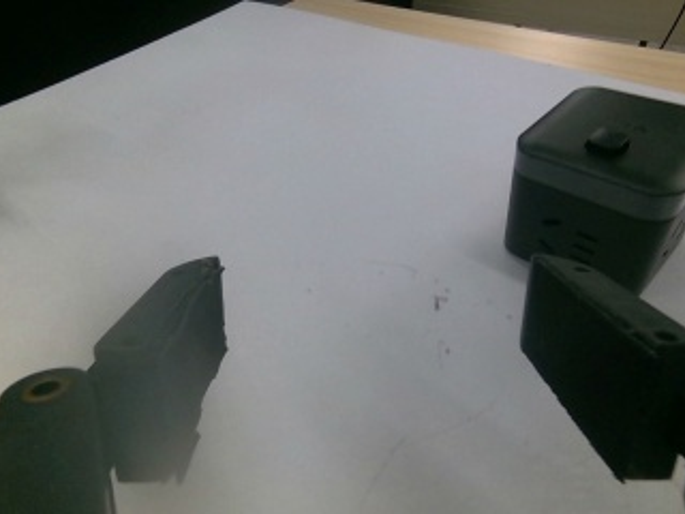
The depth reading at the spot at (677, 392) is 6.6 cm.
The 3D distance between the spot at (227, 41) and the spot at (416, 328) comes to 39.9 cm.
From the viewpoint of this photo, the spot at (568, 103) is 19.3 cm away.
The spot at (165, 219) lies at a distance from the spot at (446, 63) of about 24.1 cm.
